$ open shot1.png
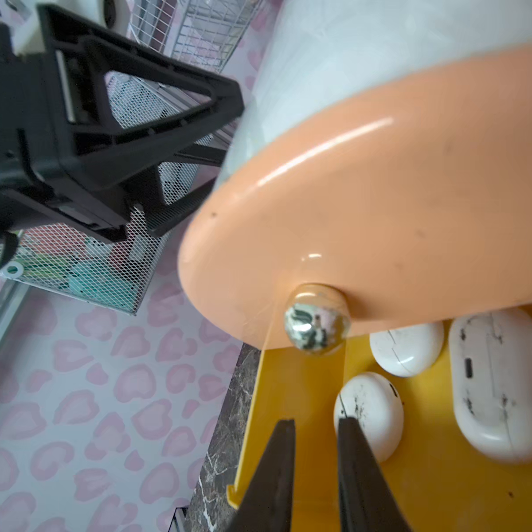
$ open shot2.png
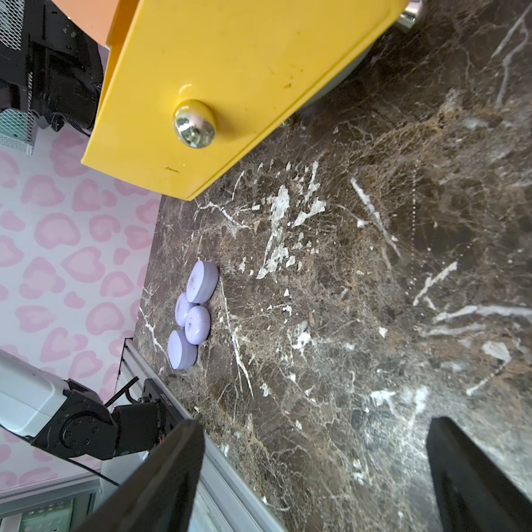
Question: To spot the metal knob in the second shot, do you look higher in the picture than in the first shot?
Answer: yes

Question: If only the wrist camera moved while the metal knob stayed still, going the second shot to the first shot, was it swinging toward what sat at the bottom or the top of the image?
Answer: the top

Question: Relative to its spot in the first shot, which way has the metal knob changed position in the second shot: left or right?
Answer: left

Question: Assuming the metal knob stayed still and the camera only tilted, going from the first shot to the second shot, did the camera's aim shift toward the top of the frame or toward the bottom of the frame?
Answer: toward the bottom of the frame

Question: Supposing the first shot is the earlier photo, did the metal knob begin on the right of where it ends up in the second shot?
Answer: yes

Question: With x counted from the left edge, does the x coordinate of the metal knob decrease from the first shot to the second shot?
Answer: yes

